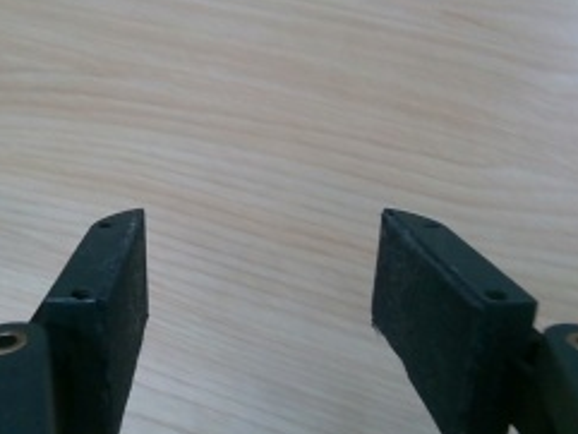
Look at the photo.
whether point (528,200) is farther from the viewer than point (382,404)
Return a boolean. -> true
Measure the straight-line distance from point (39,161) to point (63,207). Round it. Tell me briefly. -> Around 3 cm, point to point.
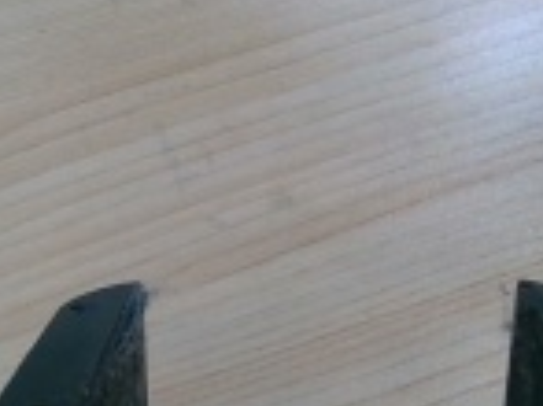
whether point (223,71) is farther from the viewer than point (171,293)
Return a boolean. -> true
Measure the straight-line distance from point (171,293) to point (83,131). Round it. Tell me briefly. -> Around 6 cm, point to point.
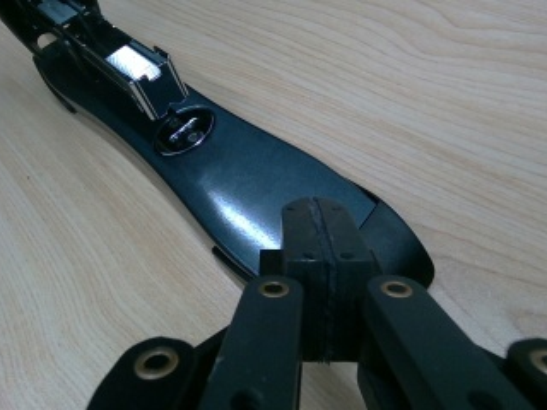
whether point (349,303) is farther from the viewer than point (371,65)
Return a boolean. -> false
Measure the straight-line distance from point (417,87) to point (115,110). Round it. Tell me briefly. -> Around 14 cm, point to point.
